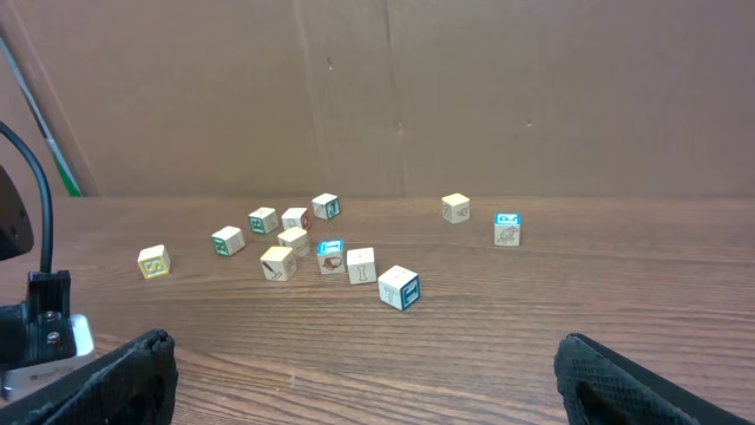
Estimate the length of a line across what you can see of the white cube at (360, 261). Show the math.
Real span ≈ 3.8 cm
Endpoints: (359, 250), (363, 282)
Apparent span = √((363 - 359)² + (282 - 250)²) = 32 px
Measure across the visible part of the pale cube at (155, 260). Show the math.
Real span ≈ 3.8 cm
Endpoints: (139, 266), (168, 257)
Apparent span = √((168 - 139)² + (266 - 257)²) = 30 px
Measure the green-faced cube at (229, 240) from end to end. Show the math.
Real span ≈ 4.2 cm
Endpoints: (213, 246), (242, 236)
Apparent span = √((242 - 213)² + (246 - 236)²) = 31 px
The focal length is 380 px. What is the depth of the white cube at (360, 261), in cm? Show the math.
Distance from the camera = focal length × real span / apparent span = 380 × 3.8 / 32 = 45.1 cm
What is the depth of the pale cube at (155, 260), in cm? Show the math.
Distance from the camera = focal length × real span / apparent span = 380 × 3.8 / 30 = 48.1 cm
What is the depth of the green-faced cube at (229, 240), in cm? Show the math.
Distance from the camera = focal length × real span / apparent span = 380 × 4.2 / 31 = 51.5 cm
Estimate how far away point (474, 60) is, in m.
0.533
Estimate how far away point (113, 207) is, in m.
0.797
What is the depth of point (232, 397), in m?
0.318
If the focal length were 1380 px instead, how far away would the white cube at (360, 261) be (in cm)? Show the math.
Distance from the camera = focal length × real span / apparent span = 1380 × 3.8 / 32 = 163.9 cm
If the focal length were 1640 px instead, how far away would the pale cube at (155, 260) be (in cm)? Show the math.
Distance from the camera = focal length × real span / apparent span = 1640 × 3.8 / 30 = 207.7 cm
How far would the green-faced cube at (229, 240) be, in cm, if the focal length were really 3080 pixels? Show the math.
Distance from the camera = focal length × real span / apparent span = 3080 × 4.2 / 31 = 417.3 cm
